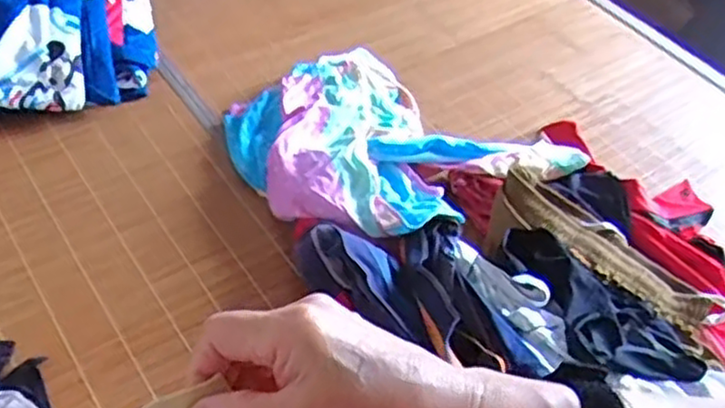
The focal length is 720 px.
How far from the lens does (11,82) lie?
3.820ft

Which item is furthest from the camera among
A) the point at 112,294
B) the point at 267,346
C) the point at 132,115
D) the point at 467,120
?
the point at 467,120

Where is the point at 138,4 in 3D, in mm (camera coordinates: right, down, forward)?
(-411, -365, 1349)

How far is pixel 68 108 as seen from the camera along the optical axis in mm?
1170

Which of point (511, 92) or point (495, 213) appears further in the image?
point (511, 92)

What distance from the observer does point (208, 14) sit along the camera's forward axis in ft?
4.889

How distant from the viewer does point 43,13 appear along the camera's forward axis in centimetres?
122.2

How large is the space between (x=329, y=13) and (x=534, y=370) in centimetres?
102.8

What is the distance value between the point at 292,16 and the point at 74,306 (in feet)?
2.768

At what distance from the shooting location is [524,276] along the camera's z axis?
0.930 meters

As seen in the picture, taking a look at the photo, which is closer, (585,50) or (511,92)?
(511,92)

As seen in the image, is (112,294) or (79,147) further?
(79,147)

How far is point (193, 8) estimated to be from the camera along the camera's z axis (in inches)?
58.49

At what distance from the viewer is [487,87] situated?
53.32 inches

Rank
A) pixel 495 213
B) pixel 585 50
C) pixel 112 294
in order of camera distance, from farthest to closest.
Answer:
1. pixel 585 50
2. pixel 495 213
3. pixel 112 294

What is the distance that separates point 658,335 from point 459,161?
395 mm

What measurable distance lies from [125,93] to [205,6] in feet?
1.169

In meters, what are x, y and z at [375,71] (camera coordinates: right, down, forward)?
(0.023, -0.240, 1.318)

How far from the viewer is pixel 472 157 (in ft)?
3.742

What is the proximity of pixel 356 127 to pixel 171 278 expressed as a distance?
1.270 feet

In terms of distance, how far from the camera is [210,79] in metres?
1.335

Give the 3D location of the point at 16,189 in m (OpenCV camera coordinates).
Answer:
(-0.516, -0.021, 1.091)

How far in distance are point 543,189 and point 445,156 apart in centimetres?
16.0
